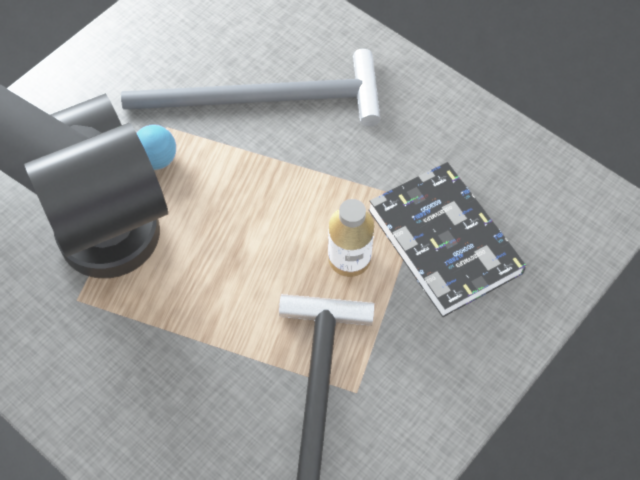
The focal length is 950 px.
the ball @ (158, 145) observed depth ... 1187mm.
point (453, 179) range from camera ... 1197mm.
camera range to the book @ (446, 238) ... 1156mm.
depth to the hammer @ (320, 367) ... 1074mm.
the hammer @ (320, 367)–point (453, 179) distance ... 303mm.
